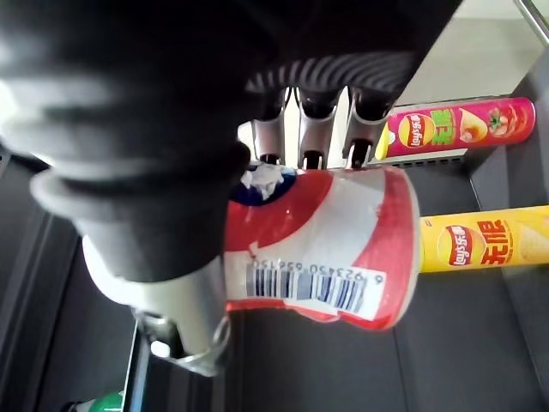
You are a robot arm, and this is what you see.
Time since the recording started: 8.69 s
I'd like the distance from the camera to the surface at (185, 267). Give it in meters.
0.066

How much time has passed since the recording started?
8.69 s have passed since the recording started.

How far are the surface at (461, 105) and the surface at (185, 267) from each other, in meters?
0.462

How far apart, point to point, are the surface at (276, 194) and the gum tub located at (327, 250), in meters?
0.028

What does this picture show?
A robot hand with black and metallic fingers is at a red and white container with a barcode, with a pink and a yellow Lay's canister lying in a dark area behind it.

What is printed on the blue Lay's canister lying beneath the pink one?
The Lay's canister below the pink one is yellow, not blue.

